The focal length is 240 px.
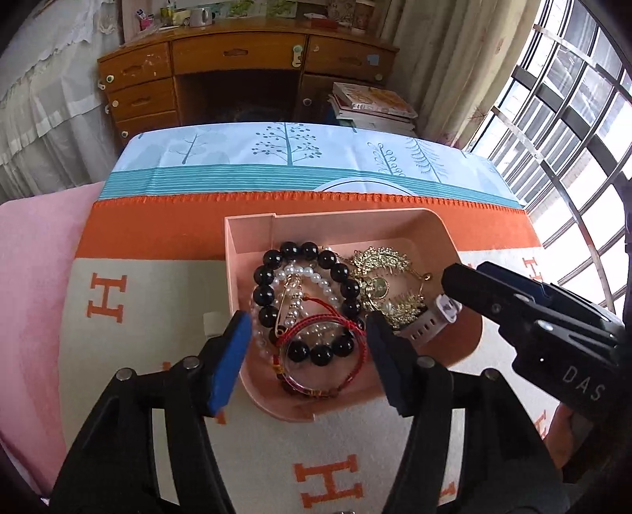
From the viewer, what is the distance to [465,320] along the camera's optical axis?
16.0cm

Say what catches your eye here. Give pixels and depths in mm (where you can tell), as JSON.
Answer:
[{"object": "beaded gold pin", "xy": [294, 294], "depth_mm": 175}, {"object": "wooden desk", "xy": [237, 55], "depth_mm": 633}, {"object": "pink tray", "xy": [249, 221], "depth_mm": 163}, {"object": "black bead bracelet", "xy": [272, 261]}, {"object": "white watch", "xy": [426, 326], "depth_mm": 136}, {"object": "red string bracelet", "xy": [322, 330]}]

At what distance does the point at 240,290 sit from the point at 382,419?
0.149m

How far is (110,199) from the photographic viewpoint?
0.204 meters

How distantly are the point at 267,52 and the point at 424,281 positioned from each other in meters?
0.882

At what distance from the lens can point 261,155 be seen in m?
0.270

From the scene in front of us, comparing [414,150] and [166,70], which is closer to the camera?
[414,150]

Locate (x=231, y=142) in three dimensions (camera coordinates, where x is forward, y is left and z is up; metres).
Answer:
(0.278, 0.100, 0.135)

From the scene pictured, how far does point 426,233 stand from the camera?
20.6 centimetres

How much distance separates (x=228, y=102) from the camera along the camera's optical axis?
0.934 metres

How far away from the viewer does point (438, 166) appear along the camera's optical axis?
32.2cm

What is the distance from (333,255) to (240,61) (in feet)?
2.837

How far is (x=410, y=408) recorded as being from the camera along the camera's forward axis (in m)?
0.060

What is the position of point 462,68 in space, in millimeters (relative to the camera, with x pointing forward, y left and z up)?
(403, -396, 467)

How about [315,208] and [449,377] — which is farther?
[315,208]

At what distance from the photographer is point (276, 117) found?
3.478 ft

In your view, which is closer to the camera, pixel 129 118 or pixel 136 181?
pixel 136 181

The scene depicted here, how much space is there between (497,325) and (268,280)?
24.3 cm
